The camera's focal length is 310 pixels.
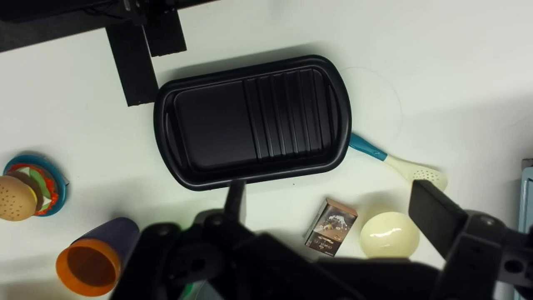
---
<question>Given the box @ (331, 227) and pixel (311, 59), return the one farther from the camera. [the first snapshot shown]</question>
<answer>The box @ (331, 227).</answer>
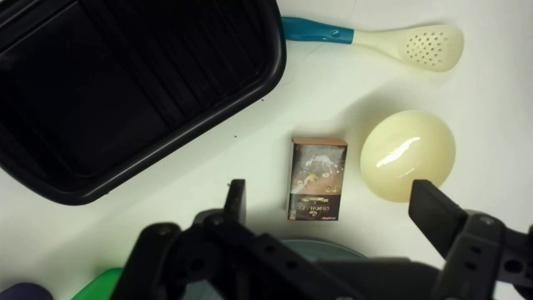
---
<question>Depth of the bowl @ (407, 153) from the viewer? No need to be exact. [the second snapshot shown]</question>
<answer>Approximately 282 mm.</answer>
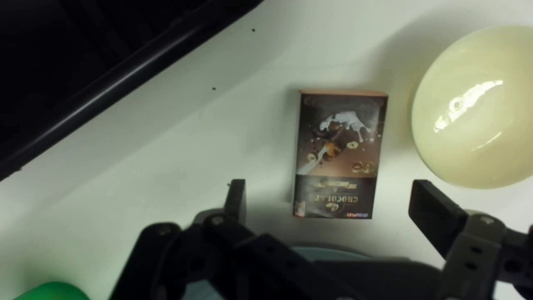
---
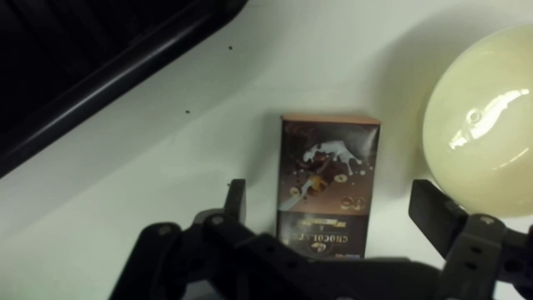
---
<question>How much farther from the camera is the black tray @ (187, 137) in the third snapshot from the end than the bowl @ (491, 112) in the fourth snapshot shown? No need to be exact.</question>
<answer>99 mm.</answer>
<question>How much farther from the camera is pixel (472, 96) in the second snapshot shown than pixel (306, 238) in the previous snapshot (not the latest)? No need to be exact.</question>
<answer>72 mm.</answer>
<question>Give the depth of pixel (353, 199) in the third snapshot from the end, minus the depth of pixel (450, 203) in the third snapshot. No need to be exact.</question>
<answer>174 mm.</answer>
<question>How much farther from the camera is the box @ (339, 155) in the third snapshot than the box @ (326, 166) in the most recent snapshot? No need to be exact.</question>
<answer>23 mm.</answer>
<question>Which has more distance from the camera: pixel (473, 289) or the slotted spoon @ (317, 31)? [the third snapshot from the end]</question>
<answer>The slotted spoon @ (317, 31).</answer>
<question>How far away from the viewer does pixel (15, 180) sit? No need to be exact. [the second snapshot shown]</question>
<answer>Approximately 257 mm.</answer>
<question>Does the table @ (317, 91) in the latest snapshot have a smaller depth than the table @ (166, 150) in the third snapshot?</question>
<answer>Yes.</answer>
